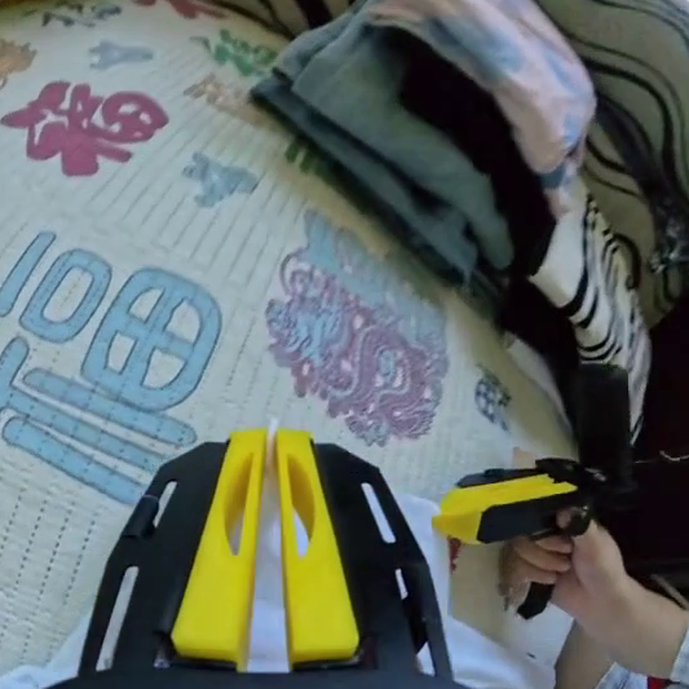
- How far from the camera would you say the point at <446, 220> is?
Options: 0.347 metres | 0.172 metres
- 0.347 metres
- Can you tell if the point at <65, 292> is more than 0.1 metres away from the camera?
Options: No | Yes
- Yes
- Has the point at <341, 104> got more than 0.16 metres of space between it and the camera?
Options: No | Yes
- Yes
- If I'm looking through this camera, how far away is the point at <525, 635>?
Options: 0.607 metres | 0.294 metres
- 0.294 metres
